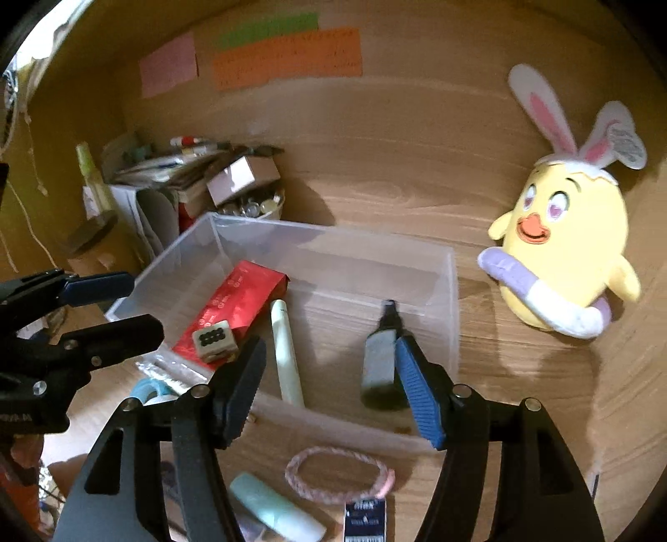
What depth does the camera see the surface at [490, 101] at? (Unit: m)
0.194 m
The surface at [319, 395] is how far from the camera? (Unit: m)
0.189 m
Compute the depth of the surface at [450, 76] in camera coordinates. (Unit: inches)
7.6 in
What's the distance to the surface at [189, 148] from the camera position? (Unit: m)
0.296 m
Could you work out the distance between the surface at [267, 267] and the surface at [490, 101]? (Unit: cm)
32.3 cm
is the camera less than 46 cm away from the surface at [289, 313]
Yes
